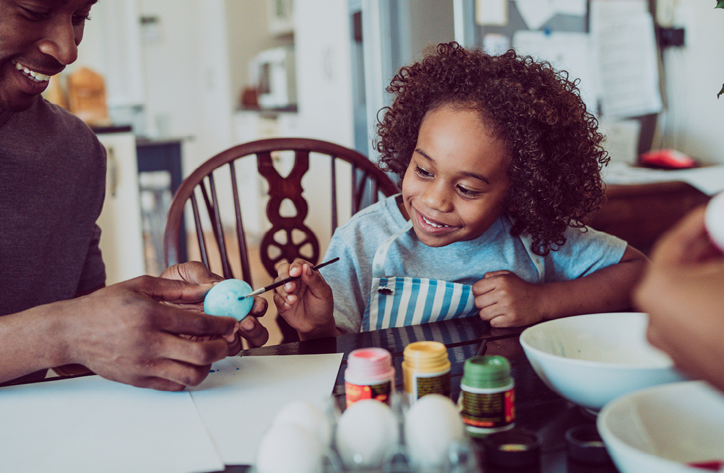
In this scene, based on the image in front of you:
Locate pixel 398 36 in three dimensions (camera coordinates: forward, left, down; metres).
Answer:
(2.57, -0.13, -0.73)

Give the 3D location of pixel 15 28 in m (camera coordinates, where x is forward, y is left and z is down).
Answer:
(1.02, 0.51, -0.31)

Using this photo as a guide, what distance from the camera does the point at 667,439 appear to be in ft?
2.00

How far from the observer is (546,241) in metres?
1.25

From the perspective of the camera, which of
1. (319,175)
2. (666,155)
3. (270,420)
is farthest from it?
(319,175)

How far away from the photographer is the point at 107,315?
0.77m

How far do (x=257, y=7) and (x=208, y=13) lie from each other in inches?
24.7

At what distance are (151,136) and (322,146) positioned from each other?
8.90ft

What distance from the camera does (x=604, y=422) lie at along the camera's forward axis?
0.57 meters

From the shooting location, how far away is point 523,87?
4.05ft

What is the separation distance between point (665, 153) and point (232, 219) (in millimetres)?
3978

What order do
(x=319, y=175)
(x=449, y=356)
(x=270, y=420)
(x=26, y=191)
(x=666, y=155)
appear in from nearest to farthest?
(x=270, y=420), (x=449, y=356), (x=26, y=191), (x=666, y=155), (x=319, y=175)

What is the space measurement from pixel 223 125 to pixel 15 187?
14.6 ft

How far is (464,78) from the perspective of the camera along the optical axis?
1.28 metres

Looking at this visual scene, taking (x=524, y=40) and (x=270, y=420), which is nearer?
(x=270, y=420)

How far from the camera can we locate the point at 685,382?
655 mm

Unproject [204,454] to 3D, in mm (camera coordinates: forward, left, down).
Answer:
(668, 149, 206)

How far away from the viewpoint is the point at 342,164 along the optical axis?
3.38 metres

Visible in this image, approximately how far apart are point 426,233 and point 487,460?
619 millimetres

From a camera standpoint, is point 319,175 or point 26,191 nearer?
point 26,191

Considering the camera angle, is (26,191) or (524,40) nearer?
(26,191)

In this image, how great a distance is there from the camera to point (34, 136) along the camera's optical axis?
1223 millimetres

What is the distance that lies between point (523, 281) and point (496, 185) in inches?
7.0
